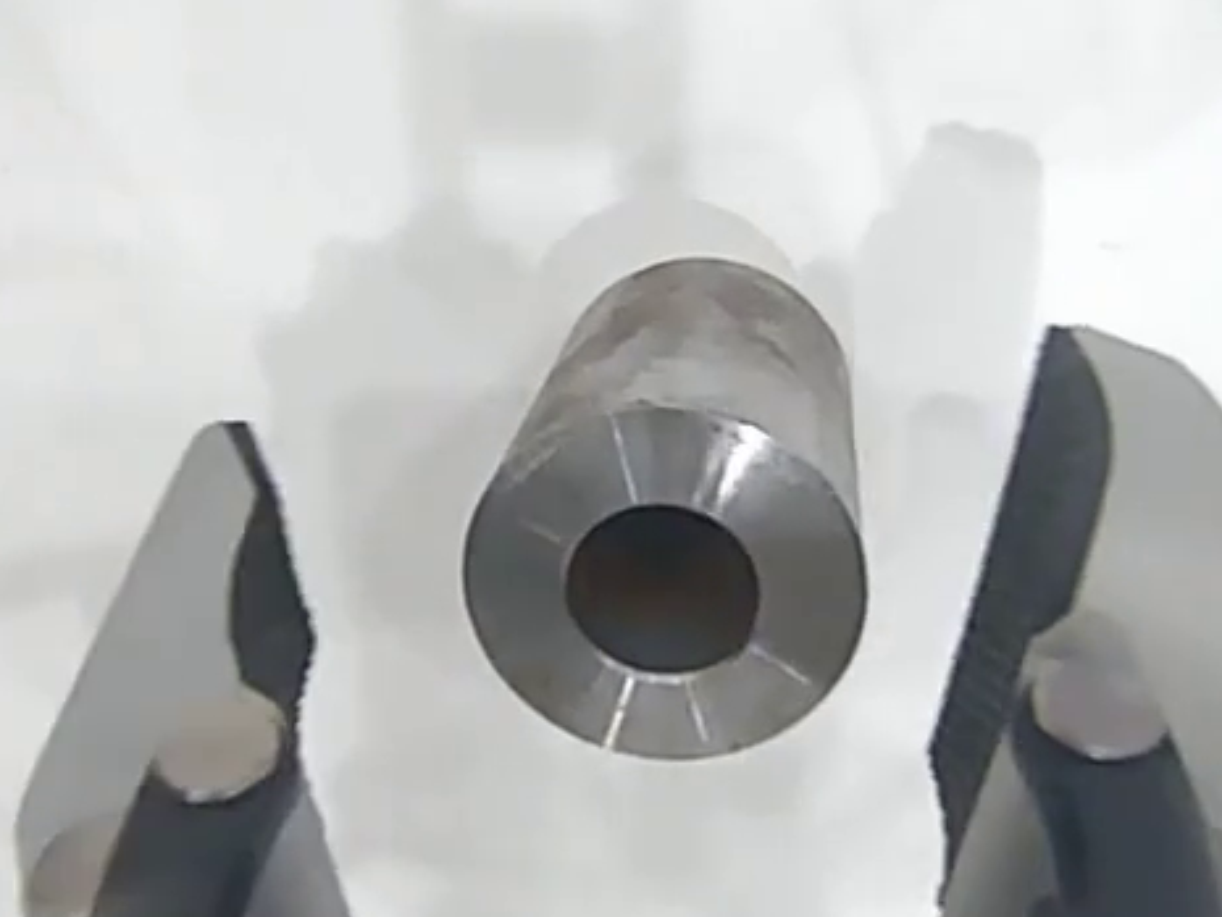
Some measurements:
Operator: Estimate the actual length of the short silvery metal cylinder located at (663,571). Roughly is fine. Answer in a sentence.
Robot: Physically, the short silvery metal cylinder located at (663,571) is about 6 centimeters in length.
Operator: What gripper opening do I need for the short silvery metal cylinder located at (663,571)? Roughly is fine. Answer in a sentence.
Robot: Width-wise, the short silvery metal cylinder located at (663,571) comes in at 4 centimeters.
